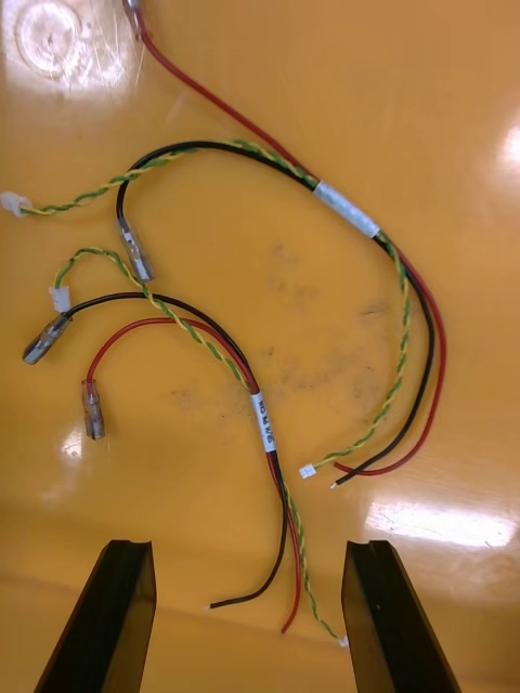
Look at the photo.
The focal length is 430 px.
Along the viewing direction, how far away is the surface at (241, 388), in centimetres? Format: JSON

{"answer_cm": 15}

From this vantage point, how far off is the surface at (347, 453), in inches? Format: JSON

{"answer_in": 6}

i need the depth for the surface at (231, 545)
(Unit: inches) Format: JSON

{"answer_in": 7}

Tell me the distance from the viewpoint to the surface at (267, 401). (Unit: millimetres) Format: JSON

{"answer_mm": 156}

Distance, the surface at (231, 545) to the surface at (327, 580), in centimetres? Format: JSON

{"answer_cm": 5}

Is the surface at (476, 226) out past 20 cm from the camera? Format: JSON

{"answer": false}

